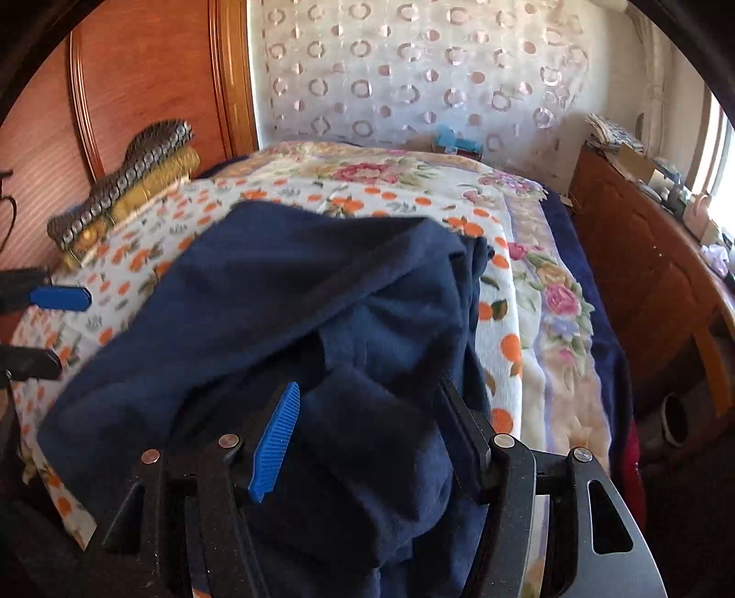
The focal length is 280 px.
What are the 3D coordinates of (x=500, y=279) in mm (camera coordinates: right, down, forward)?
(144, -34, 282)

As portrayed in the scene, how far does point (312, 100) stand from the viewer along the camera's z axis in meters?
1.659

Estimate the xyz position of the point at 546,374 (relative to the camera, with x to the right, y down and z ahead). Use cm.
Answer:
(35.4, 12.3, 46.8)

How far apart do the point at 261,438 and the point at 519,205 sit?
1.140 m

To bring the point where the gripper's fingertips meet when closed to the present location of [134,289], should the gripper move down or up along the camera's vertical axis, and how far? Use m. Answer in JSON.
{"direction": "up", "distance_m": 0.063}

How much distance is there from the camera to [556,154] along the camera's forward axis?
136.8 cm

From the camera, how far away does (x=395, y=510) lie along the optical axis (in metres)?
0.107

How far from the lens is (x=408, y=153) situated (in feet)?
3.950

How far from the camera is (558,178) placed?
147.9 cm

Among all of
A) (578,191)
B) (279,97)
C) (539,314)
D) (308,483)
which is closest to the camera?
(308,483)

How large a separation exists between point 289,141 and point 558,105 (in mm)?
1699

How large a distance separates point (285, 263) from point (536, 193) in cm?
123.7

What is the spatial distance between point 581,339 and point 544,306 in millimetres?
126

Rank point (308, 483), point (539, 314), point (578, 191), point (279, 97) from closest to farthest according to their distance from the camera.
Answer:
1. point (308, 483)
2. point (539, 314)
3. point (578, 191)
4. point (279, 97)

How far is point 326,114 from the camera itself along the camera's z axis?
1.728 metres

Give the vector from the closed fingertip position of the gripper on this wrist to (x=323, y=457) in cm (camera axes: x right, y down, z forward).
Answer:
(-2.3, 3.9, 0.4)

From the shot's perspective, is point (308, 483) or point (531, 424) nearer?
point (308, 483)

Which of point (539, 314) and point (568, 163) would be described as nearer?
point (539, 314)

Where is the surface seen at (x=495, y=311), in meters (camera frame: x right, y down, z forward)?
(0.124, -0.001, 0.255)

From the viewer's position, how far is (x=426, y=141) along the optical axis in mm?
1705

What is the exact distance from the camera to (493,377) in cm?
20.9

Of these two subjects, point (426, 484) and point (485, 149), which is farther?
point (485, 149)

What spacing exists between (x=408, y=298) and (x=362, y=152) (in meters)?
1.253

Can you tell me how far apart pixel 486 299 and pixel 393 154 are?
3.896ft

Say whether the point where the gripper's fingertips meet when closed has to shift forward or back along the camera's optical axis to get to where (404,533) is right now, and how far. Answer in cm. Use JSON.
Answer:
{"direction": "back", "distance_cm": 2.9}

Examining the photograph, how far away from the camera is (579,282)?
654 mm

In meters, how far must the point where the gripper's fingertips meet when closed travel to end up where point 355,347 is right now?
0.059
